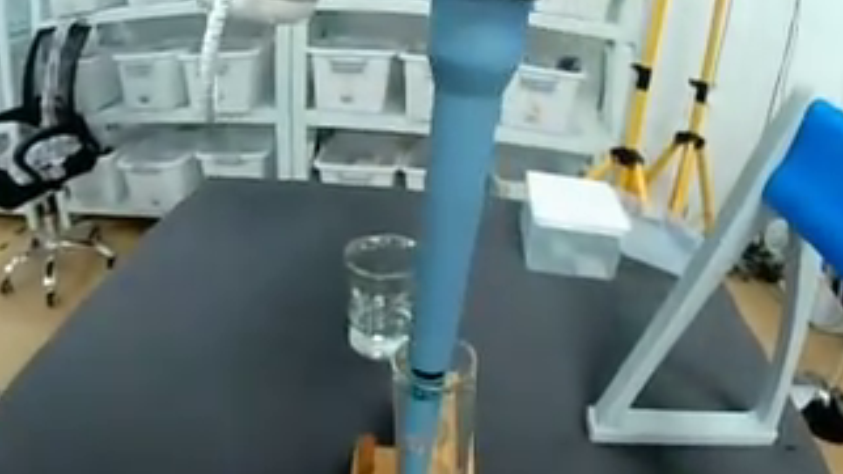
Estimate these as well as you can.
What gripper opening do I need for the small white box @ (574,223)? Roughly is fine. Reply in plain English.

The span of the small white box @ (574,223) from edge to edge is 11 centimeters.

